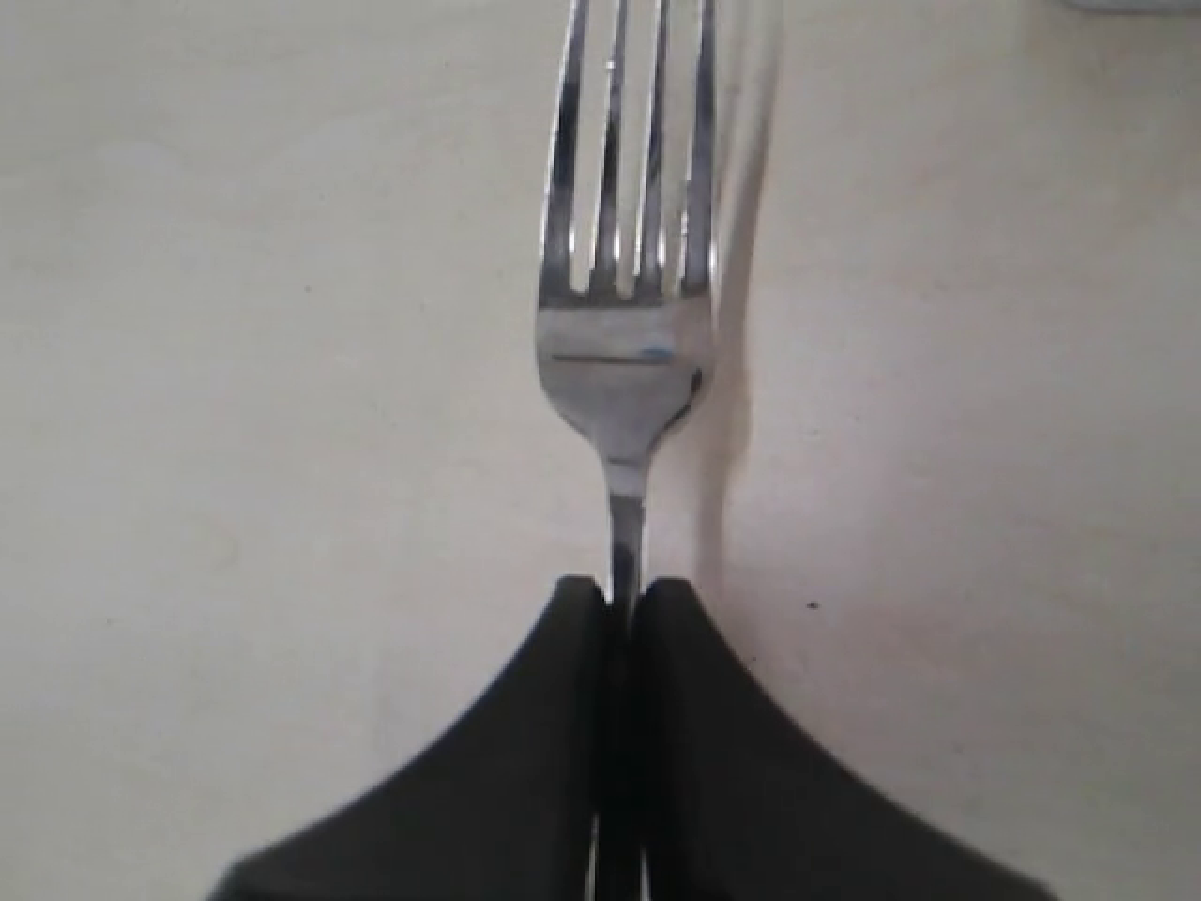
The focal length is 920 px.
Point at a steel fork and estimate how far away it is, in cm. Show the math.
Location: (623, 355)
Edge pixels: (539, 311), (712, 311)
Apparent span = 712 - 539 = 173 px
Actual span ≈ 2.6 cm
Depth = focal length × actual span / apparent span = 920 × 2.6 / 173 = 13.8 cm
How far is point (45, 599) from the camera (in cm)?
19.1
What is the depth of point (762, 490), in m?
0.15
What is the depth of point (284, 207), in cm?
19.3
